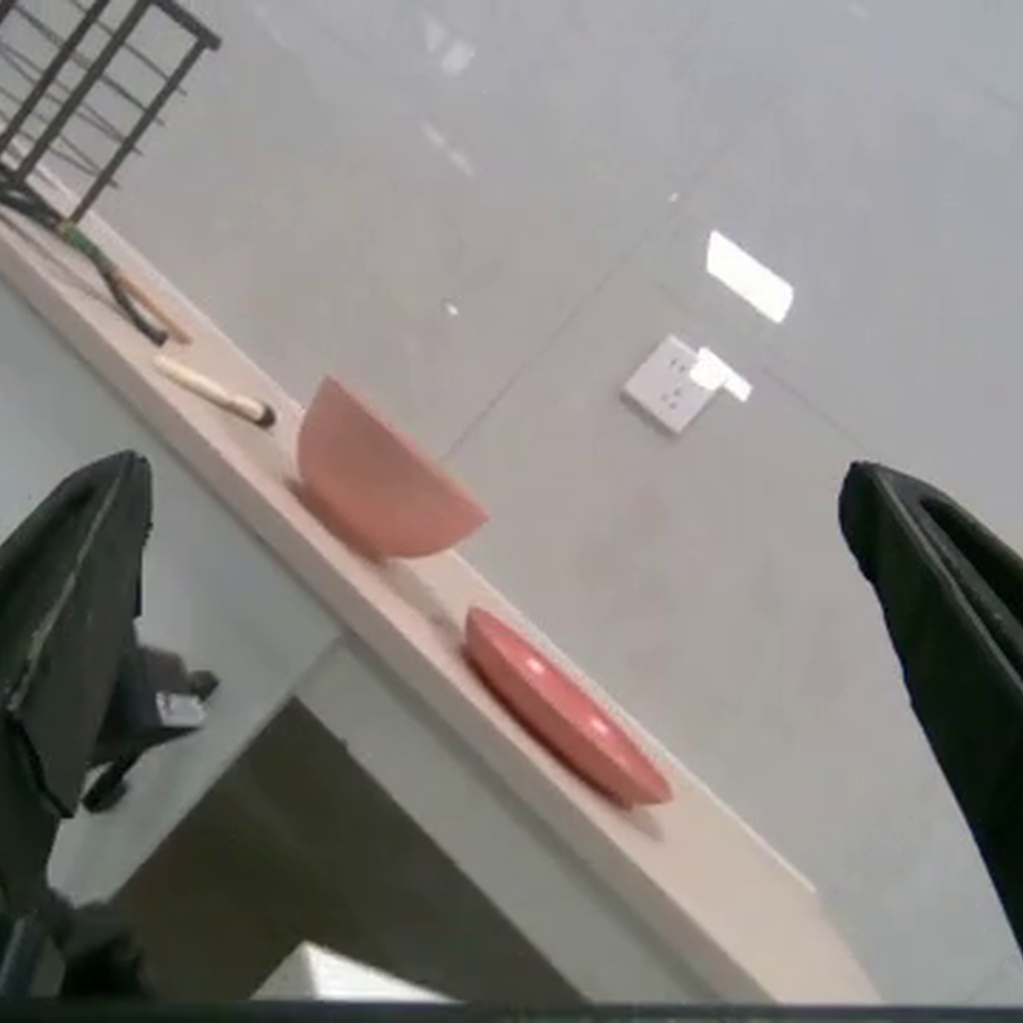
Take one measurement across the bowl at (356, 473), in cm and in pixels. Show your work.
Real size ≈ 11.9 cm
Edges: (302, 427), (445, 549)
Size in the image = √((445 - 302)² + (549 - 427)²) = 188 px
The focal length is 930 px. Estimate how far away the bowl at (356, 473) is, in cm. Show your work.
Depth = focal length × real size / size in the image = 930 × 11.9 / 188 = 58.9 cm
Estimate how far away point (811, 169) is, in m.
1.03
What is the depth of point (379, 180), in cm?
117.2
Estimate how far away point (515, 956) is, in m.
0.45
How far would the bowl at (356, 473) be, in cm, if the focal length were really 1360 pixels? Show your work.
Depth = focal length × real size / size in the image = 1360 × 11.9 / 188 = 86.1 cm
